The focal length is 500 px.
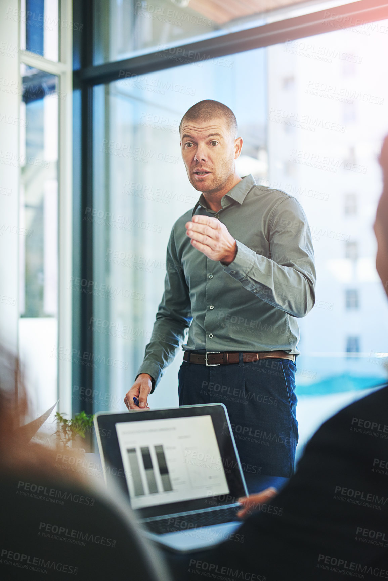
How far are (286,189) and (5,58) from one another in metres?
1.95

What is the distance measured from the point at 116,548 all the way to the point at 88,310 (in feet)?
10.4

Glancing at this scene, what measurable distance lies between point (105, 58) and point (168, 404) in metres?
2.43

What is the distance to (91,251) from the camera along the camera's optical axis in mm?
3547

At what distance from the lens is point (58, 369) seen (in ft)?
11.3

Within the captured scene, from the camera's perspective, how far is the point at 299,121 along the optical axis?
2.88 m

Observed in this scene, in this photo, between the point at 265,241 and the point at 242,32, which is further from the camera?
the point at 242,32

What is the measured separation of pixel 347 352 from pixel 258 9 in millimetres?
2050

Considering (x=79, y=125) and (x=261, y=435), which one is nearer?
(x=261, y=435)

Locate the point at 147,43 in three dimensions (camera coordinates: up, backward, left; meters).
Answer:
(1.66, -3.37, 0.31)

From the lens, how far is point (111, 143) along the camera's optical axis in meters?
3.54

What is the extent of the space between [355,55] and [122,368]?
2.38 m

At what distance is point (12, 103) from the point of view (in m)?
3.17

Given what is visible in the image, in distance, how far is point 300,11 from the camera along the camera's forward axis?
9.04 ft

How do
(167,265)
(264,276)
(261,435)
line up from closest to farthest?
(264,276)
(261,435)
(167,265)

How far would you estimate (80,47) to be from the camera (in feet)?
11.5

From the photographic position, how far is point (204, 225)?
4.15 ft

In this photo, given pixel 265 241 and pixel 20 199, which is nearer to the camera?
pixel 265 241

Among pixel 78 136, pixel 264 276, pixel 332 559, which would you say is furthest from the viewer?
pixel 78 136

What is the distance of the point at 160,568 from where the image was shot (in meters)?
0.44

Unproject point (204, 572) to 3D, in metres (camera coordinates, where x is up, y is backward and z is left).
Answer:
(-0.34, -0.61, -0.01)

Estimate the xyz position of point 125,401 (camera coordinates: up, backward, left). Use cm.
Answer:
(-37, -168, 23)

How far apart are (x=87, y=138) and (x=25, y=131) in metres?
0.44
